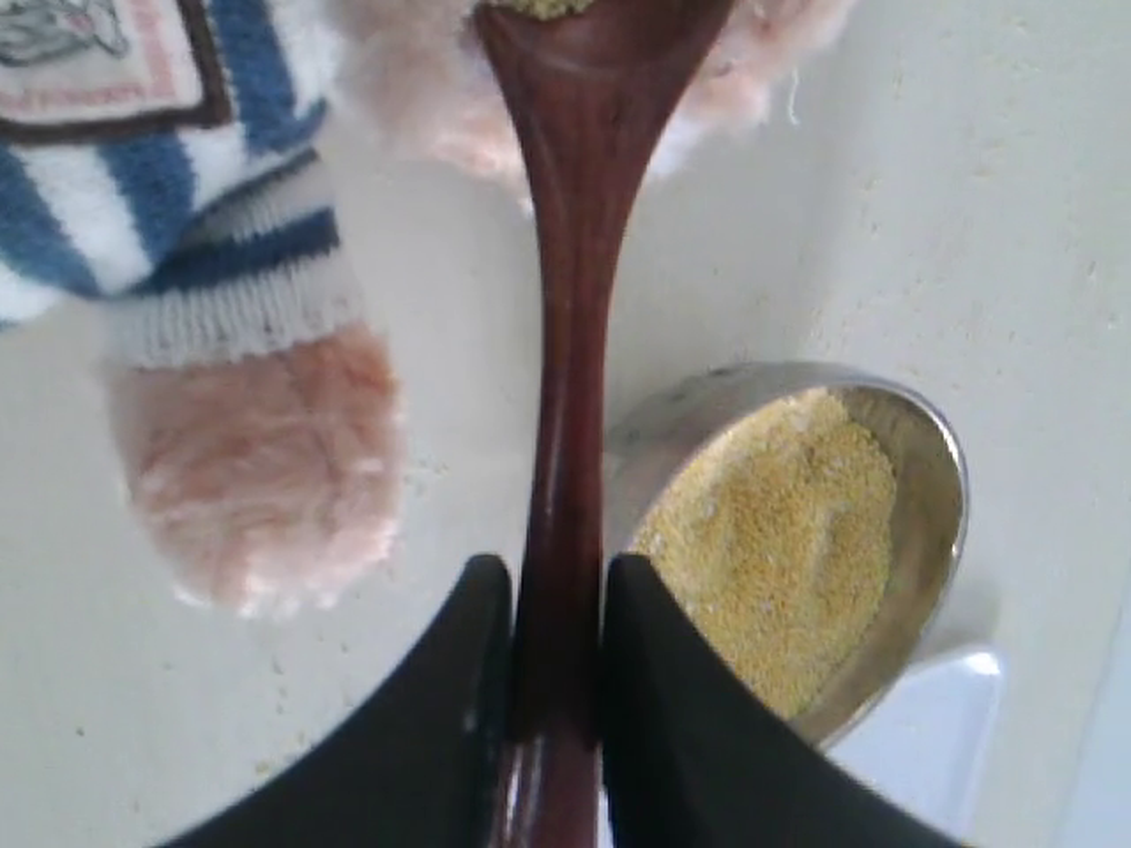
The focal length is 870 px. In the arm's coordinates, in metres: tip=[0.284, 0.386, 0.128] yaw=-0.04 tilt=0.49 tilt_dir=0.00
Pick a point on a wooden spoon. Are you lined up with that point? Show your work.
Wooden spoon: at (594, 80)
Going straight down, the gripper lands at: (316, 354)
Offset right in the image ≈ 0.010 m
Offset up in the image ≈ 0.069 m
Image right, in the arm's axes = (cos(yaw), sin(yaw)) = (cos(-0.04), sin(-0.04)) = (0.999, -0.040)
Image up, in the arm's axes = (-sin(yaw), cos(yaw)) = (0.040, 0.999)
Move = offset right × image right + offset up × image up = 0.010 × (0.999, -0.040) + 0.069 × (0.040, 0.999) = (0.013, 0.069) m
Target = tip + move = (0.284, 0.386) + (0.013, 0.069) = (0.297, 0.455) m
Length of the move = √(0.013² + 0.069²) = 0.070 m
Lined up (within 0.02 m)? 0.070 ≥ 0.02, so no
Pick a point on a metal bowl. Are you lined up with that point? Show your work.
Metal bowl: at (677, 423)
Going straight down, the gripper lands at: (316, 354)
Offset right in the image ≈ 0.080 m
Offset up in the image ≈ -0.015 m
Image right, in the arm's axes = (cos(yaw), sin(yaw)) = (cos(-0.04), sin(-0.04)) = (0.999, -0.040)
Image up, in the arm's axes = (-sin(yaw), cos(yaw)) = (0.040, 0.999)
Move = offset right × image right + offset up × image up = 0.080 × (0.999, -0.040) + (-0.015) × (0.040, 0.999) = (0.079, -0.018) m
Target = tip + move = (0.284, 0.386) + (0.079, -0.018) = (0.363, 0.368) m
Length of the move = √(0.079² + (-0.018)²) = 0.081 m
Lined up (within 0.02 m)? 0.081 ≥ 0.02, so no
